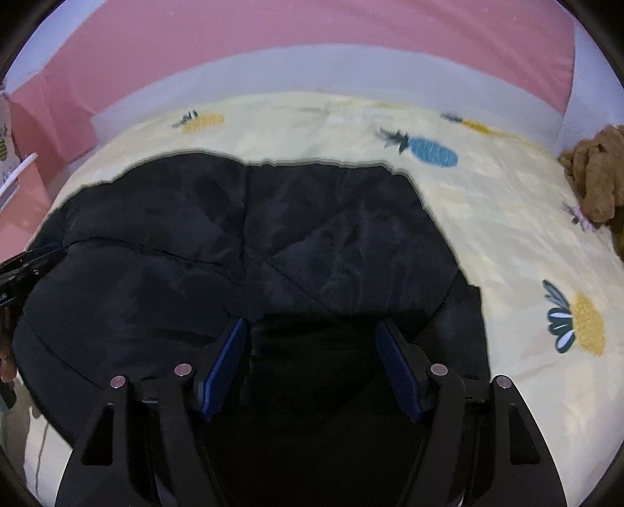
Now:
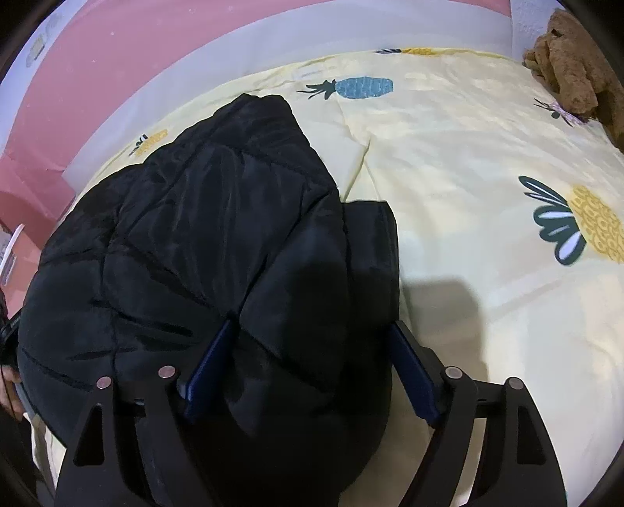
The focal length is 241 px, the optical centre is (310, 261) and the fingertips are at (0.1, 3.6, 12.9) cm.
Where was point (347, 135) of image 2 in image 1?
[424, 203]
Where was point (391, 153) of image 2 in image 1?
[461, 235]
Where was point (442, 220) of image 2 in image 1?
[492, 306]
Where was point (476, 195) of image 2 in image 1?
[515, 290]
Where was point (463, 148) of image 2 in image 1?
[509, 245]
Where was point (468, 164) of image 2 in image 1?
[512, 262]
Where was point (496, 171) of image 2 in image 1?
[529, 273]
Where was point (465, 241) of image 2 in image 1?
[504, 325]
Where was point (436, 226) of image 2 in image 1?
[489, 309]
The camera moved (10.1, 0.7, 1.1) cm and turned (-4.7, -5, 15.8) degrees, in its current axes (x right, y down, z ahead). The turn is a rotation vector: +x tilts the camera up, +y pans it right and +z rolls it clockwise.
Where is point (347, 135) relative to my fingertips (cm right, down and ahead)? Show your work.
Match in image 1: (424, 203)
Lens distortion: too large to triangulate
Depth by eye ~ 25.0 cm
Right of the camera ~ 4.3 cm
Down from the camera ~ -14.7 cm
From the fingertips = (right, down, depth) - fingertips = (4.3, -14.7, 25.0) - (0.1, 3.6, 12.9) = (4.2, -18.3, 12.1) cm
Would closing now pinch that exact spot? no
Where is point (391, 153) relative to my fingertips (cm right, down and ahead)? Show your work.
Match in image 1: (461, 235)
Lens distortion: too large to triangulate
Depth by eye ~ 21.3 cm
Right of the camera ~ 8.1 cm
Down from the camera ~ -10.8 cm
From the fingertips = (right, down, depth) - fingertips = (8.1, -10.8, 21.3) - (0.1, 3.6, 12.9) = (8.0, -14.4, 8.4) cm
Would closing now pinch that exact spot? no
